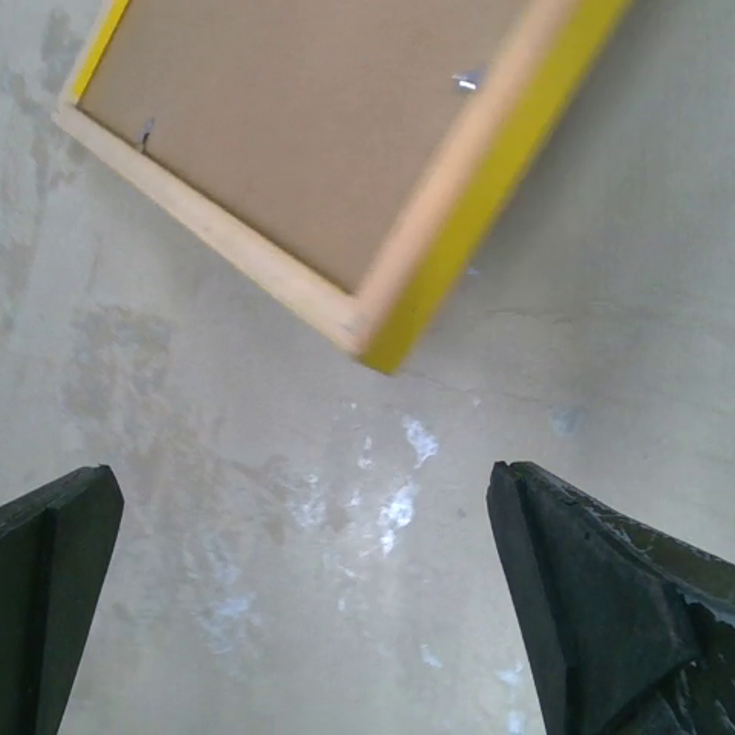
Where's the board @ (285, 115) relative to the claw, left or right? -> left
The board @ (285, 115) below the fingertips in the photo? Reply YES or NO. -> NO
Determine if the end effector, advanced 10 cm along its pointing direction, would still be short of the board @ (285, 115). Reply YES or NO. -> YES
